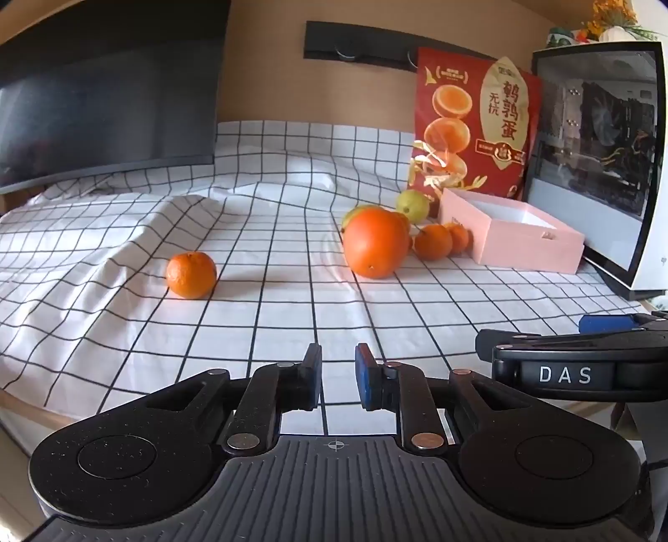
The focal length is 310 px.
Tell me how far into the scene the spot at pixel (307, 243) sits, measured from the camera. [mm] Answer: 418 mm.
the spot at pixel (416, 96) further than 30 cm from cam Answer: Yep.
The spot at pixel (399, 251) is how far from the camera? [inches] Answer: 12.2 in.
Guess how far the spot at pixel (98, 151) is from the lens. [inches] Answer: 16.4 in.
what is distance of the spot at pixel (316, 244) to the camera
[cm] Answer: 41.5 cm.
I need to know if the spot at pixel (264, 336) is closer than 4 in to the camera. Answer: Nope.
